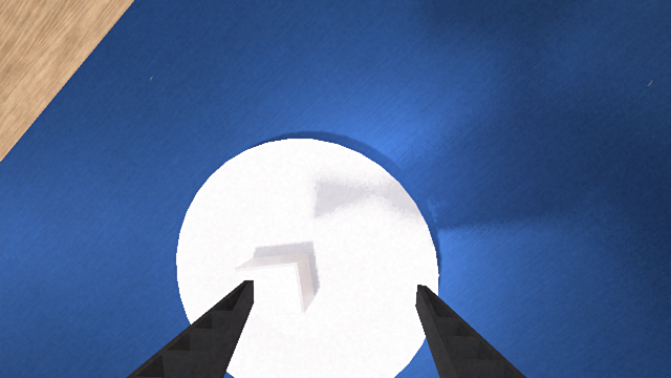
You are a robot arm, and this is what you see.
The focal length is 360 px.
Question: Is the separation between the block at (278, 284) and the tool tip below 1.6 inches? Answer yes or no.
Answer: no

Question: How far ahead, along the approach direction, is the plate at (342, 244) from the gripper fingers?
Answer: approximately 6.3 centimetres

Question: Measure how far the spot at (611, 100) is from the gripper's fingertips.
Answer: approximately 16.5 centimetres

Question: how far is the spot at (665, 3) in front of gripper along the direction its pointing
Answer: approximately 6.2 centimetres

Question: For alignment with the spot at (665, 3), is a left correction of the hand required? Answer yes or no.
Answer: no

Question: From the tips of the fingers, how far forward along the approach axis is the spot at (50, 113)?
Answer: approximately 11.4 centimetres

